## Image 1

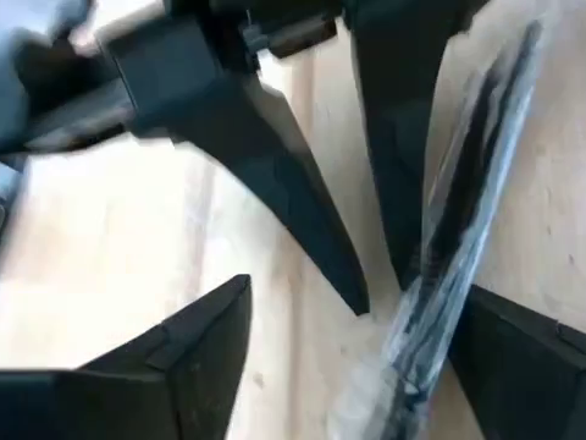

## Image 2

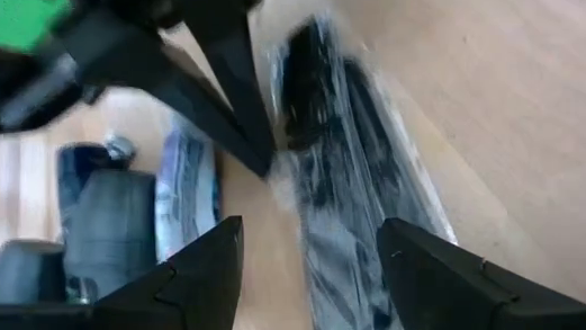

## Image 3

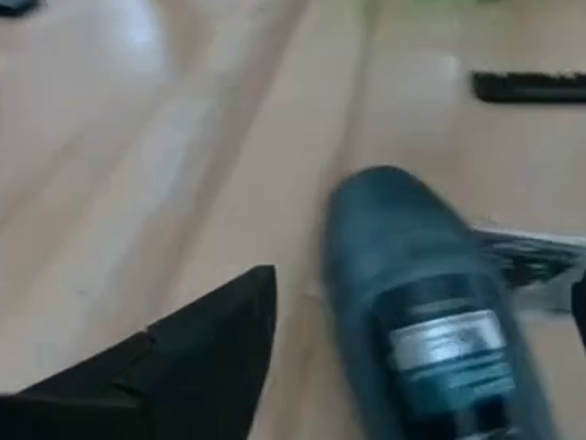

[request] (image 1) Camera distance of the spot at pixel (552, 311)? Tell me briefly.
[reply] Somewhere near 93 mm.
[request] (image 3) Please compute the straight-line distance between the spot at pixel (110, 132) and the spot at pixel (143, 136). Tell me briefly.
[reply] Estimated: 16 mm.
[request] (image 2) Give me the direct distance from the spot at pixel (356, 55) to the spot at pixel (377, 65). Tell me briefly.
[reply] Around 11 mm.
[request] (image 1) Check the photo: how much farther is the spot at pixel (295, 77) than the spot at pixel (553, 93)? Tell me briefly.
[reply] 60 mm behind.
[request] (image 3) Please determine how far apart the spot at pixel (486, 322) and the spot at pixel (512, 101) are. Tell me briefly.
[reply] About 175 mm.
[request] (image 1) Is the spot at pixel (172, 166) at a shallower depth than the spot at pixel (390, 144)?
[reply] No.
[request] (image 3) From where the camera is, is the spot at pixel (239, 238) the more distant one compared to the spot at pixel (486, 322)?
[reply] Yes.
